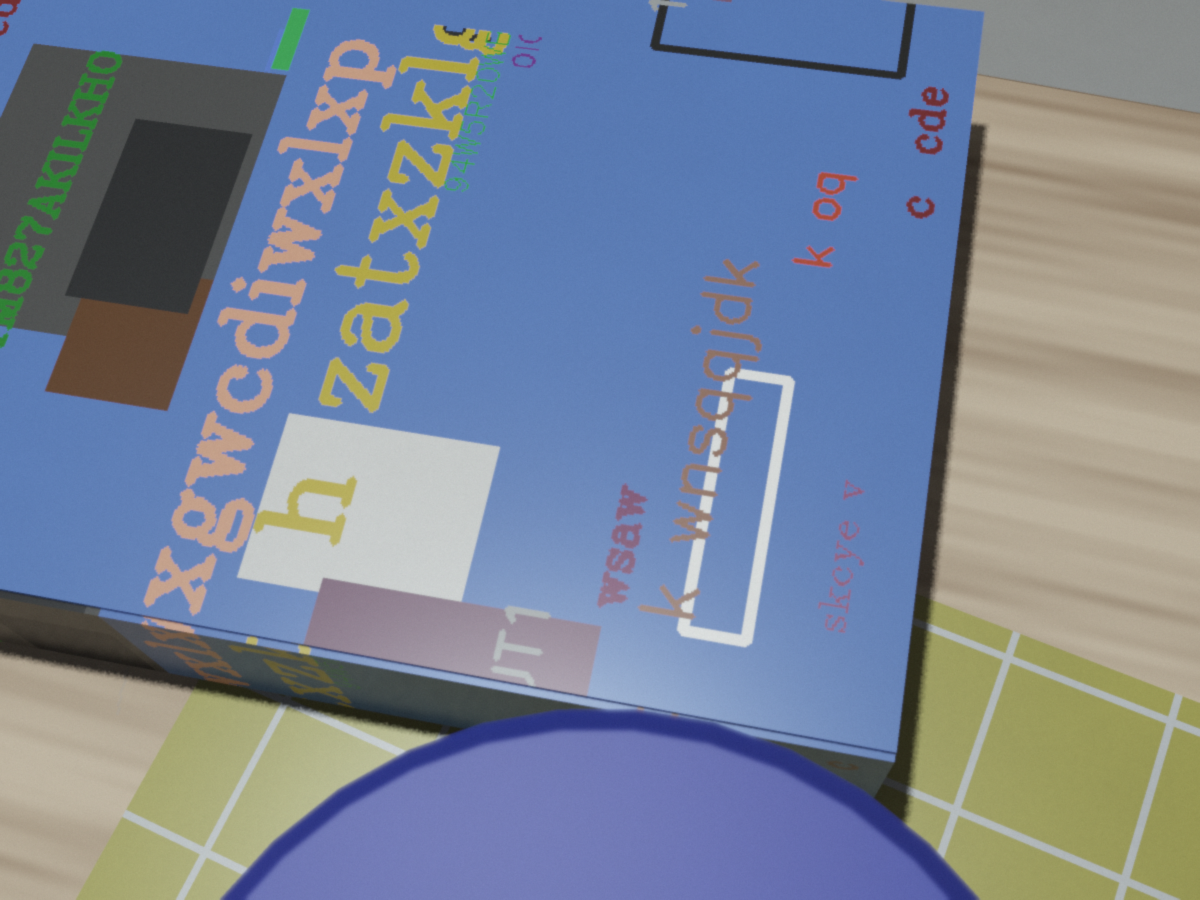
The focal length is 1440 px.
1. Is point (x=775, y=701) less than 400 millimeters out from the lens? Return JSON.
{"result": true}
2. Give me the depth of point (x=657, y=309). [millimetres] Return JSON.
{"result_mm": 206}
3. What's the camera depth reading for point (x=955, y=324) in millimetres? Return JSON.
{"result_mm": 236}
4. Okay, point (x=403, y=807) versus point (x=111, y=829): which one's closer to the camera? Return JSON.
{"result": "point (x=403, y=807)"}
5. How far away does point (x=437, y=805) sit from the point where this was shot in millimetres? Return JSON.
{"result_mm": 97}
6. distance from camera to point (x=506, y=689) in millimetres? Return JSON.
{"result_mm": 186}
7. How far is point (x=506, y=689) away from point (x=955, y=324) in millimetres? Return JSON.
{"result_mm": 101}
